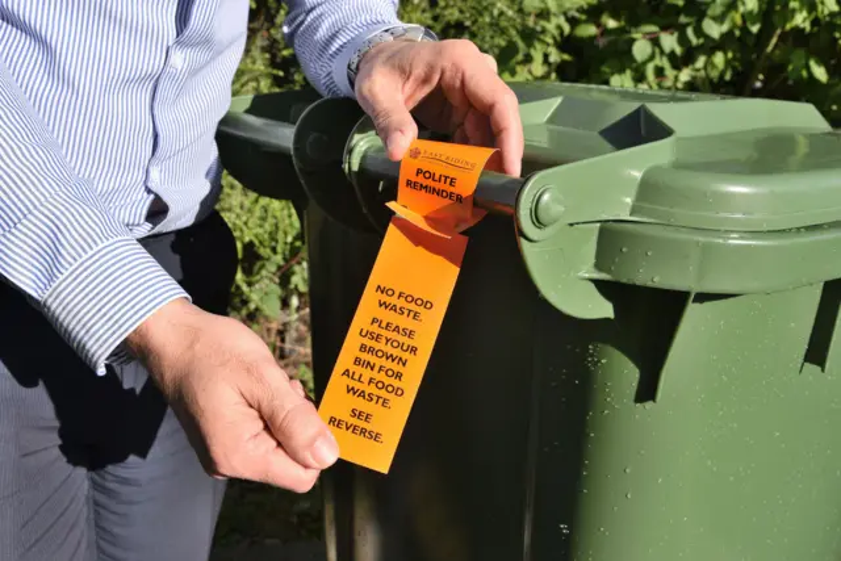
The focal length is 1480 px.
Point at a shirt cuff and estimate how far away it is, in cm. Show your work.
Position in the image: (350, 53)
Endpoints: (335, 83), (377, 24)
Apparent span = √((377 − 335)² + (83 − 24)²) = 72 px
Physical span ≈ 5.5 cm
Distance = focal length × physical span ÷ apparent span = 1480 × 5.5 ÷ 72 = 113.1 cm
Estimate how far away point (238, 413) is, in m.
0.837
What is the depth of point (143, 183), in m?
1.056
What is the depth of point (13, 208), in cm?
88.0
